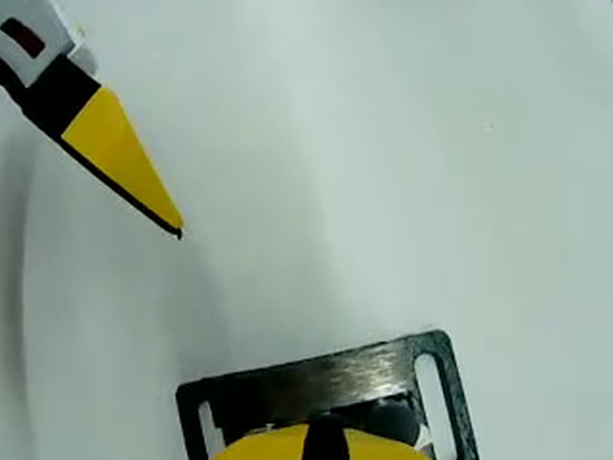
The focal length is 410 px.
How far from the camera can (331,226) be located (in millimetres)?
214

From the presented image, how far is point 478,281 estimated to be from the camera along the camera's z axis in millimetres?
197

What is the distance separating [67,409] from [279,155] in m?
0.19

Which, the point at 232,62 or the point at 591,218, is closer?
the point at 591,218

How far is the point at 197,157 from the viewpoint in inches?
9.25

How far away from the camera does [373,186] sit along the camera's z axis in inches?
8.68

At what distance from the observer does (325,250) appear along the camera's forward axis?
8.23 inches

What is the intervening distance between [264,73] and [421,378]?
0.684 ft

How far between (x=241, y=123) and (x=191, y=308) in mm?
115

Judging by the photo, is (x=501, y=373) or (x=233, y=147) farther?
(x=233, y=147)

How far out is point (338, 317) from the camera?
0.20m

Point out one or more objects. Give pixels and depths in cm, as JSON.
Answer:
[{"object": "vise", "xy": [243, 403], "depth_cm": 14.5}]

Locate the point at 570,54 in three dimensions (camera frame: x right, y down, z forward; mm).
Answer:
(210, -142, 252)

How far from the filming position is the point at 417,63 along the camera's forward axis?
0.824ft

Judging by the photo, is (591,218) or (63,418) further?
(591,218)

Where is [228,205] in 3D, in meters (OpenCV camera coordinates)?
(-0.043, -0.014, 0.222)

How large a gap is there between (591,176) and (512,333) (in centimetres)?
12.1

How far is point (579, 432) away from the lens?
0.16 m
